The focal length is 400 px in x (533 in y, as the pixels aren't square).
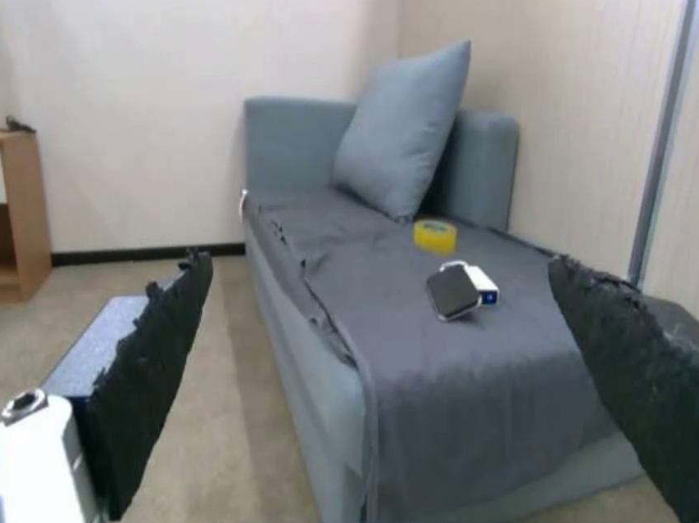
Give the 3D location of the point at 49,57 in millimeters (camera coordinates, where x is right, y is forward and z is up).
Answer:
(-1188, 1549, 606)

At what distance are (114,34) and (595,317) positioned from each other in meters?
1.959

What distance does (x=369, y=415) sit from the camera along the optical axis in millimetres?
550

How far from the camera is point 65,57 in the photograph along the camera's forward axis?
5.146 feet

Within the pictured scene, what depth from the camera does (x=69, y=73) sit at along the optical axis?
62.25 inches

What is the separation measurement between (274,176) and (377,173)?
580 millimetres

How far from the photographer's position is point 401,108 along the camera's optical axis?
1.405 meters

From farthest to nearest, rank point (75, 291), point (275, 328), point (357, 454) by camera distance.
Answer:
point (75, 291)
point (275, 328)
point (357, 454)

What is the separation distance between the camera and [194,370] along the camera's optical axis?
115.4 cm

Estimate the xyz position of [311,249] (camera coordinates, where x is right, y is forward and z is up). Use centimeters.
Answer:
(-9.6, 99.9, 2.3)

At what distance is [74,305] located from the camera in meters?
1.411

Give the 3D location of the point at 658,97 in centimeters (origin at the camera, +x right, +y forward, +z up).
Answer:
(69.6, 90.4, 27.7)

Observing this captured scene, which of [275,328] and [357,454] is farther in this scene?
[275,328]

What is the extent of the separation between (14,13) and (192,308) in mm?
1984

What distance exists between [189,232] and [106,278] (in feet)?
1.262

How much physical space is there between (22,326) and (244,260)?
883mm

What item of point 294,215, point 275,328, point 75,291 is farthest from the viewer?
point 75,291

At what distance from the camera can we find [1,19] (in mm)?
1474

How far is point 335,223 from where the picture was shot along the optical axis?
1.218 metres

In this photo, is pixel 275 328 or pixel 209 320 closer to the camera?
pixel 275 328

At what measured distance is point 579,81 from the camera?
3.578ft

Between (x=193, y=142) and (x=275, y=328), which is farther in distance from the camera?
(x=193, y=142)

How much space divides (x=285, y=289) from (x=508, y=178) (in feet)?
2.679
